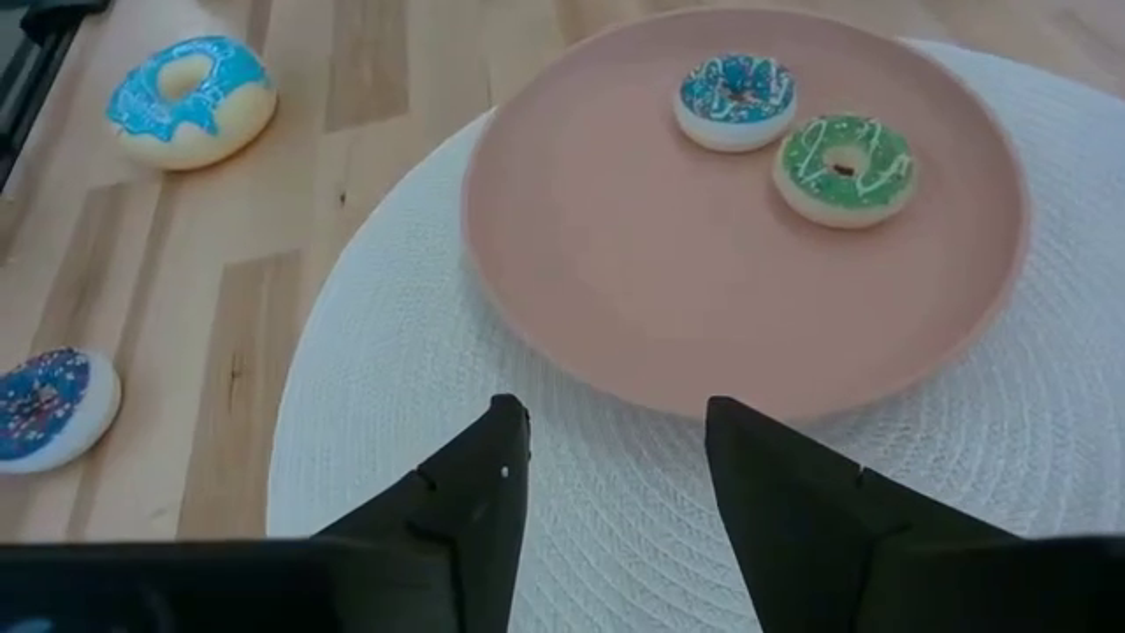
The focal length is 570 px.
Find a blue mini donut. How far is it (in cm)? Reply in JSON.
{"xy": [737, 95], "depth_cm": 23.2}
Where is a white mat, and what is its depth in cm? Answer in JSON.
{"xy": [406, 442], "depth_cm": 20.0}
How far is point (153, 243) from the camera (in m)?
0.271
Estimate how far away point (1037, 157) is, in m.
0.221
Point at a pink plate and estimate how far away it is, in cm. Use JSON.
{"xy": [739, 248], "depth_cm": 21.5}
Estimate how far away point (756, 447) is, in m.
0.083
